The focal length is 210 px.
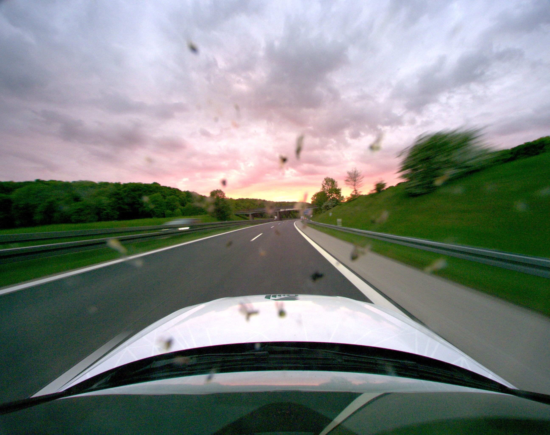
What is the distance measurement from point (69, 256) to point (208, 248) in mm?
5262

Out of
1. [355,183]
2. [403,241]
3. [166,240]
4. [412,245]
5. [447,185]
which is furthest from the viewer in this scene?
[355,183]

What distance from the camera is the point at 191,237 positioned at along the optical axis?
15.1 m

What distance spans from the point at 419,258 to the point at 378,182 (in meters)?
31.9

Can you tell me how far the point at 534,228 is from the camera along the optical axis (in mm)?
7090

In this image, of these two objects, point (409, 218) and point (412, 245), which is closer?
point (412, 245)

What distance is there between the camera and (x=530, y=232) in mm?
6948

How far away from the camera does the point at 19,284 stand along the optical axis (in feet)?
15.9

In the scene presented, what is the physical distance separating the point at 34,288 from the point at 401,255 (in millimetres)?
9840

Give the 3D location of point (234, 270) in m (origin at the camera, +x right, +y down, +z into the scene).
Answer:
(-1.31, 1.56, 6.03)

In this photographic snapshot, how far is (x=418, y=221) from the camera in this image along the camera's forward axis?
1265 centimetres

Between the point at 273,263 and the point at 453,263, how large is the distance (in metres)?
4.95

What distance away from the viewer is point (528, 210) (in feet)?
26.9

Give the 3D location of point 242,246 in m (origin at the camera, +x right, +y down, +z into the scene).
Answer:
(-1.97, 1.58, 11.10)

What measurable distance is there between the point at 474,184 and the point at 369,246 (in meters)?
10.3

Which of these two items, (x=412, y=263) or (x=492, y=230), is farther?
(x=492, y=230)

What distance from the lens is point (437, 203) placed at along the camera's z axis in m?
13.9

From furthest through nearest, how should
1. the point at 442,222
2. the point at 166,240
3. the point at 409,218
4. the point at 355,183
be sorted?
the point at 355,183 > the point at 409,218 > the point at 166,240 > the point at 442,222

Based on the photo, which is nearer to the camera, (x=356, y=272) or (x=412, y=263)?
(x=356, y=272)

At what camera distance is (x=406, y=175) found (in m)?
19.9

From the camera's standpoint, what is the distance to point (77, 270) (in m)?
6.07

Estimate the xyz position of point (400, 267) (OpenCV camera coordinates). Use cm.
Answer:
(356, 147, 605)

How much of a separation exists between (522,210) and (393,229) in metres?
6.08
